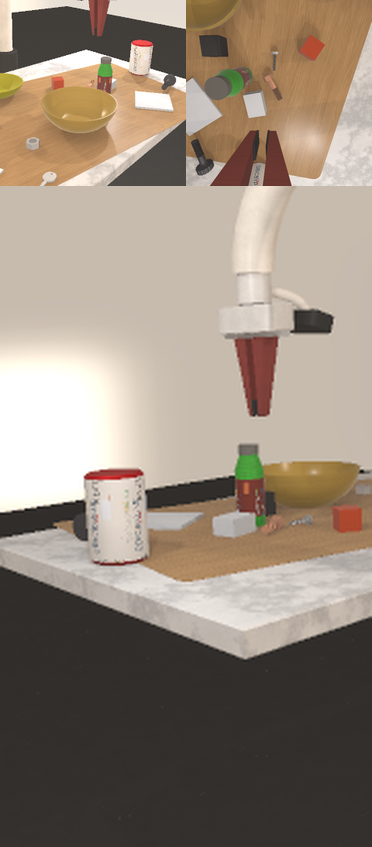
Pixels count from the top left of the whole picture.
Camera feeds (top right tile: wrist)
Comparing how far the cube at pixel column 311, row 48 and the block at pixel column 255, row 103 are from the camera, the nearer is the cube.
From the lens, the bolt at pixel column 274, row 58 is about 0.251 m away.
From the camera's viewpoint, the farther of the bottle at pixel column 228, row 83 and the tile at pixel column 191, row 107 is the tile.
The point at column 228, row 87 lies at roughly 0.159 m from the camera.
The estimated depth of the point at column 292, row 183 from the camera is 0.339 m.
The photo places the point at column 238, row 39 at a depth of 0.251 m.
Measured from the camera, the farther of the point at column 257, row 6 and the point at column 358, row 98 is the point at column 358, row 98.
